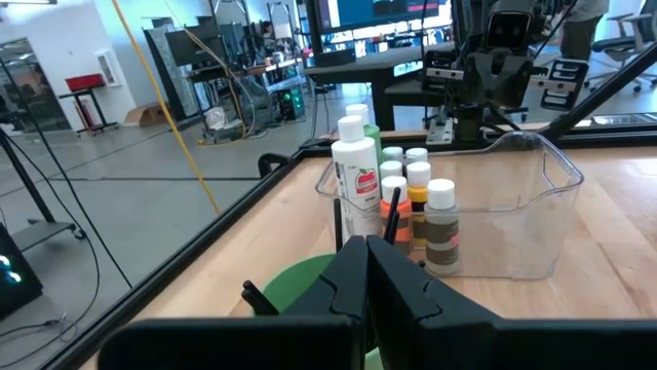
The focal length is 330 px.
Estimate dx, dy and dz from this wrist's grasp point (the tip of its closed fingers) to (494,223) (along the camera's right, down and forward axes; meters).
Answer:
(0.147, 0.015, 0.209)

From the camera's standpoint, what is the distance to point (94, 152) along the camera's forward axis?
4972 millimetres

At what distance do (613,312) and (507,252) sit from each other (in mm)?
95

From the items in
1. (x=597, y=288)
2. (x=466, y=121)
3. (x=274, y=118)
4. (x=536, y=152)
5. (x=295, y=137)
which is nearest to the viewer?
(x=597, y=288)

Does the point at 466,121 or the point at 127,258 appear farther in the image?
the point at 127,258

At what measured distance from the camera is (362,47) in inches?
52.03

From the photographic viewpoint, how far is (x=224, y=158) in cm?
388.2

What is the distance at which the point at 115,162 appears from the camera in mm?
4491

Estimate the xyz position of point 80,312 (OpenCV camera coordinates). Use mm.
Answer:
(-1358, 675, 1780)

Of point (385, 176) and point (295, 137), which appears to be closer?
point (385, 176)

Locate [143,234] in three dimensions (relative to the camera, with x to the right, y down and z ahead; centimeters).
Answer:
(-140.3, 34.7, 246.2)

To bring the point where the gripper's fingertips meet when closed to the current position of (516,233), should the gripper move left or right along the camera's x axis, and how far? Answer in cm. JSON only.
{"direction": "right", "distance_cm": 16.9}

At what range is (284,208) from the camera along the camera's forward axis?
577mm

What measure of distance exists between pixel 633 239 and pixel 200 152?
442.4cm

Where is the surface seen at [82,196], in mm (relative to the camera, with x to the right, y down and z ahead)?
(-2604, 89, 3444)

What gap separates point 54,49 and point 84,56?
398mm

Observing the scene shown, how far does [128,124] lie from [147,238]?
15.268 feet

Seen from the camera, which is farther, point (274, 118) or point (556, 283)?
point (274, 118)

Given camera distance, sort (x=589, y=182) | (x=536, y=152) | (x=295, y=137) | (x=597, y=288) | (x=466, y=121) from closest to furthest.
(x=597, y=288), (x=536, y=152), (x=589, y=182), (x=466, y=121), (x=295, y=137)

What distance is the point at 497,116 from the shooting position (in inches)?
26.82

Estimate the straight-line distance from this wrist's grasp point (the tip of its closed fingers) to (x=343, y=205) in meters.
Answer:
0.28

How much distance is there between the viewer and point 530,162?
1.397 ft

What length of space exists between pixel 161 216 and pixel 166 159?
5.727 ft

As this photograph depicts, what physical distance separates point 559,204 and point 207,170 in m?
3.67

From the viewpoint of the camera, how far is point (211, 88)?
450.6 centimetres

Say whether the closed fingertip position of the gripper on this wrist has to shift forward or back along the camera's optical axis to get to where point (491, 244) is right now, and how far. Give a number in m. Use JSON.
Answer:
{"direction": "forward", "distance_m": 0.221}

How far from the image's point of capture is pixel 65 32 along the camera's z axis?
205.83 inches
